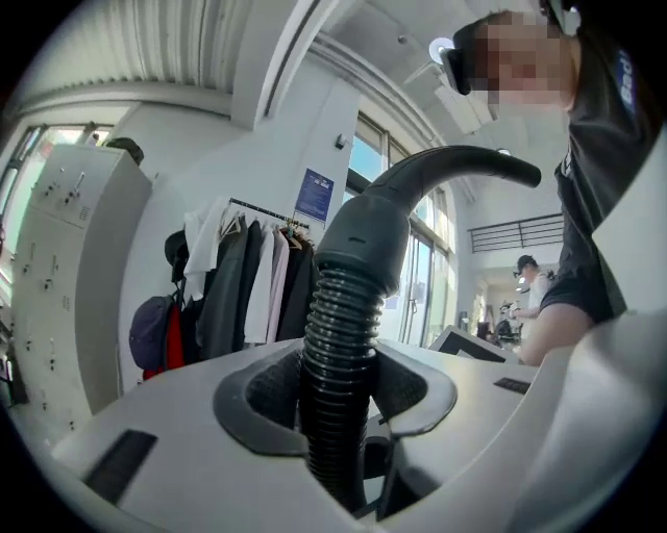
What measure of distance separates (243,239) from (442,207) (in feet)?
16.31

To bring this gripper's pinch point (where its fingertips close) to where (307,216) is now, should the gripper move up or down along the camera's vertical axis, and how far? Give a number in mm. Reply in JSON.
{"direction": "up", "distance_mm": 454}

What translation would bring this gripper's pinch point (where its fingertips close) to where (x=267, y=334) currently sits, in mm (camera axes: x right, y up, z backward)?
(-309, -271, -532)

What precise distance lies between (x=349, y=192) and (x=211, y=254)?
1839mm

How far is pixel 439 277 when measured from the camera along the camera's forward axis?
3250 millimetres

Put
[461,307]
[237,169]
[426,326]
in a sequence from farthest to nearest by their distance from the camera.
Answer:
[461,307] > [426,326] > [237,169]

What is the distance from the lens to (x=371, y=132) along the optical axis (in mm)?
2573

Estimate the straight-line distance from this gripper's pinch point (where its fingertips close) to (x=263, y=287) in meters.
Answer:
0.65

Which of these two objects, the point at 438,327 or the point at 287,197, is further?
the point at 438,327

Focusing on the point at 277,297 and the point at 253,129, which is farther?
the point at 253,129

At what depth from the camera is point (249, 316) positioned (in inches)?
23.90

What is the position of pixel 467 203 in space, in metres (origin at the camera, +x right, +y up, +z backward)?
(4.553, 2.039, -4.228)

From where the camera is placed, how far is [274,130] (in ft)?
3.84

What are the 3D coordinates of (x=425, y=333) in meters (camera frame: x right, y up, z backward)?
(1.863, -1.442, -2.776)

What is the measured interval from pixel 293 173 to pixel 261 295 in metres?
1.11

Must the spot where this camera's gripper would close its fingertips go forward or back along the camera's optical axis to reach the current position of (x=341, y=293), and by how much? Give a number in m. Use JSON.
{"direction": "back", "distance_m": 0.030}

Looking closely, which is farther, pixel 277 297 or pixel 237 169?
pixel 237 169

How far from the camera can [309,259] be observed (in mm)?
821

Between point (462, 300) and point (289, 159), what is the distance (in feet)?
15.43

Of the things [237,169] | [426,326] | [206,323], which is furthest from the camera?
[426,326]

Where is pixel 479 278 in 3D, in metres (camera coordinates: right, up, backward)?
(4.458, -0.475, -3.777)

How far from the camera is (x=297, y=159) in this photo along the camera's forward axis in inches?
50.35

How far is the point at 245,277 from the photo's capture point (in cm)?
63.3

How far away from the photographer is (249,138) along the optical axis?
1050mm

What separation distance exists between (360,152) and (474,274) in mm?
4692

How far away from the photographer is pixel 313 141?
137.9 centimetres

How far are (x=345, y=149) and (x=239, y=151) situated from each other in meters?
1.16
